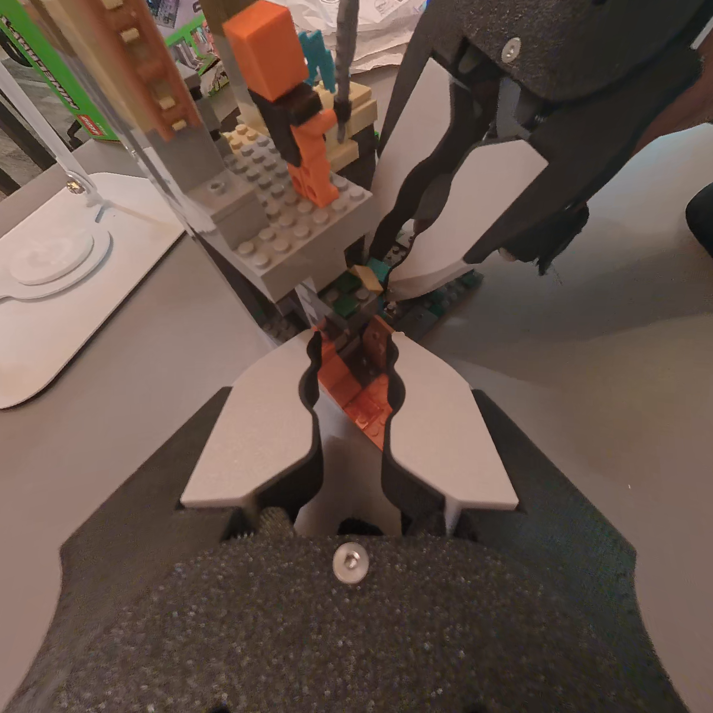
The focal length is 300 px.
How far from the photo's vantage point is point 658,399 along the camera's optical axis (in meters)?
0.154

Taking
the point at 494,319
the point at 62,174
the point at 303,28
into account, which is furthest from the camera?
the point at 303,28

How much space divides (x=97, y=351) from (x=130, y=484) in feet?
0.626

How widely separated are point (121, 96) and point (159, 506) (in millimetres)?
90

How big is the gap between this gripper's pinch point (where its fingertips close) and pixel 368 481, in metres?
0.072

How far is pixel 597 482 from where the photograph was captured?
139mm

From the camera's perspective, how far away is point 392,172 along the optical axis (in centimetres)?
13.9

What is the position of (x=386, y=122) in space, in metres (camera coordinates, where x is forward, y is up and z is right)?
(0.136, 0.106, 0.013)

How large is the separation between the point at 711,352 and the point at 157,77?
263mm

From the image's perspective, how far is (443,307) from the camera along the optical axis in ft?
0.612

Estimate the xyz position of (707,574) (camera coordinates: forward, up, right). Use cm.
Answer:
(12.0, -8.7, 14.1)

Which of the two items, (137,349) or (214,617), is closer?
(214,617)

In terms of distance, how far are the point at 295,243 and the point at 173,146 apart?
0.038 m

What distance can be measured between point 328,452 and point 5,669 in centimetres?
16.0

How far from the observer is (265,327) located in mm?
188

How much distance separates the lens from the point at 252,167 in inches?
4.41

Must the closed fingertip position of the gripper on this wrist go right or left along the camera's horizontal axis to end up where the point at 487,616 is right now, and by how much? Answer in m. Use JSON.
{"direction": "right", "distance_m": 0.020}

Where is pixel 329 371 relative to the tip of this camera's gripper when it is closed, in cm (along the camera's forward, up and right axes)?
(0.9, -1.7, -1.2)

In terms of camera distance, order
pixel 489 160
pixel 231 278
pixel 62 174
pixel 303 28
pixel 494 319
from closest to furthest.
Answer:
pixel 489 160 → pixel 231 278 → pixel 494 319 → pixel 62 174 → pixel 303 28

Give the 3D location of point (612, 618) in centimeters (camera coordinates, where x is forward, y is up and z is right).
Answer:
(4.7, -4.1, 4.0)

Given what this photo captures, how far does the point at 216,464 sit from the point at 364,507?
0.314 feet

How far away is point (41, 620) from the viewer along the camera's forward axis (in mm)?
133

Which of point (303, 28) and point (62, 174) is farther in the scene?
point (303, 28)

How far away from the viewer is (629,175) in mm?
235

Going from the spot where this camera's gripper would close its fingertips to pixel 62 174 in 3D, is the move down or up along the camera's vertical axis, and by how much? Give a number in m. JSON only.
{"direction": "up", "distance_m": 0.186}

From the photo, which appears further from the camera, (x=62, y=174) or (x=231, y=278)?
(x=62, y=174)

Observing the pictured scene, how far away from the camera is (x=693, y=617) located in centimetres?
11.4
